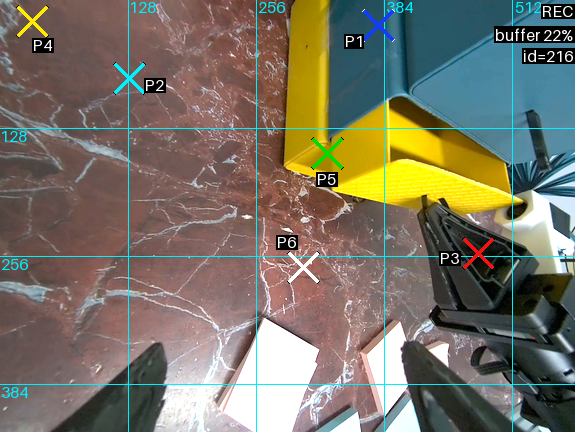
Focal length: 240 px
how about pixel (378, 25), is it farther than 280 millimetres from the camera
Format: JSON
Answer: {"result": false}
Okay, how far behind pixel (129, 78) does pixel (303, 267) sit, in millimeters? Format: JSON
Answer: {"result_mm": 71}
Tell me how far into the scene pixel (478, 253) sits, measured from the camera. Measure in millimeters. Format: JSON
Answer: {"result_mm": 205}
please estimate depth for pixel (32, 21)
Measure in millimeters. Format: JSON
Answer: {"result_mm": 177}
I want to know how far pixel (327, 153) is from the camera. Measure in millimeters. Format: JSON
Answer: {"result_mm": 238}
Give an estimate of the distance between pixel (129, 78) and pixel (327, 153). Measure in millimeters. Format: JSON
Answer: {"result_mm": 187}
